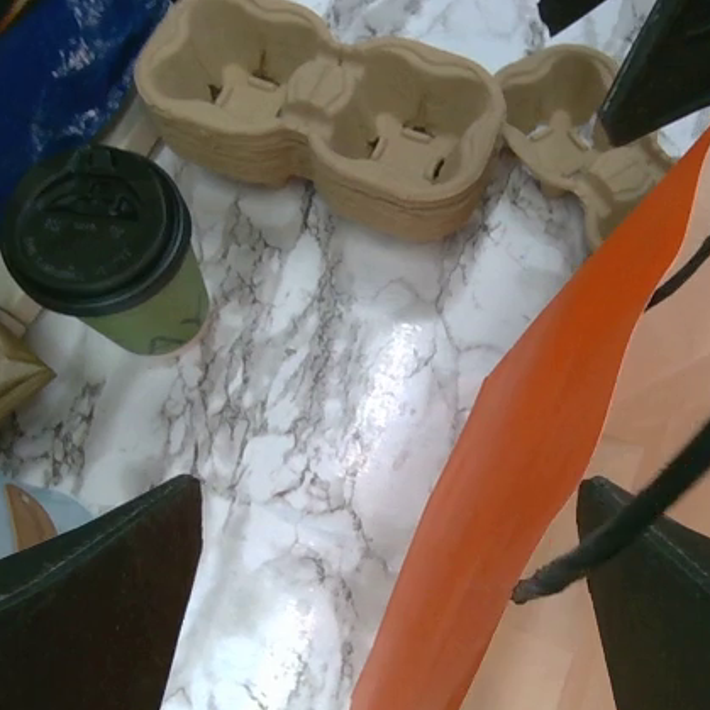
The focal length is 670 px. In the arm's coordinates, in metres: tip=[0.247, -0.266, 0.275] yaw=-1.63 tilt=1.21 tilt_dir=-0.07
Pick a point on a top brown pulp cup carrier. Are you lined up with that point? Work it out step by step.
Top brown pulp cup carrier: at (249, 88)
Where the gripper would land if lowered straight down: (395, 584)
Error right in the picture: about -0.097 m
Error up in the picture: about 0.311 m
Picture right, in the arm's axes = (cos(yaw), sin(yaw)) = (cos(-1.63), sin(-1.63)) = (-0.059, -0.998)
Picture up, in the arm's axes = (-sin(yaw), cos(yaw)) = (0.998, -0.059)
Move = error right * picture right + error up * picture up = -0.097 * (-0.059, -0.998) + 0.311 * (0.998, -0.059) = (0.316, 0.078) m
New position = tip + move = (0.247, -0.266) + (0.316, 0.078) = (0.563, -0.188) m
Length of the move = sqrt(0.316^2 + 0.078^2) = 0.325 m
Lined up (within 0.02 m)? 0.325 >= 0.02, so no
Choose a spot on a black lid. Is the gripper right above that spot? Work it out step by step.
Black lid: at (95, 238)
Where the gripper would land if lowered straight down: (395, 584)
Error right in the picture: about -0.143 m
Error up in the picture: about 0.152 m
Picture right, in the arm's axes = (cos(yaw), sin(yaw)) = (cos(-1.63), sin(-1.63)) = (-0.059, -0.998)
Picture up, in the arm's axes = (-sin(yaw), cos(yaw)) = (0.998, -0.059)
Move = error right * picture right + error up * picture up = -0.143 * (-0.059, -0.998) + 0.152 * (0.998, -0.059) = (0.160, 0.134) m
New position = tip + move = (0.247, -0.266) + (0.160, 0.134) = (0.407, -0.132) m
Length of the move = sqrt(0.160^2 + 0.134^2) = 0.209 m
Lined up (within 0.02 m)? 0.209 >= 0.02, so no
